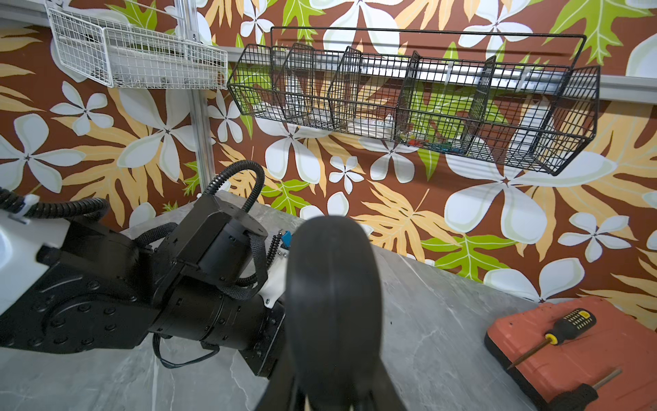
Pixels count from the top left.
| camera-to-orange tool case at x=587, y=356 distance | 33 cm |
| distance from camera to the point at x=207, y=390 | 30 cm |
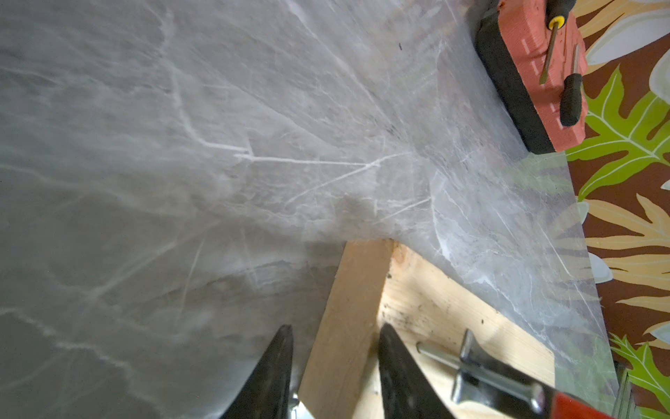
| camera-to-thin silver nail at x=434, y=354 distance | 11 cm |
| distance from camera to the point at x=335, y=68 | 16 cm |
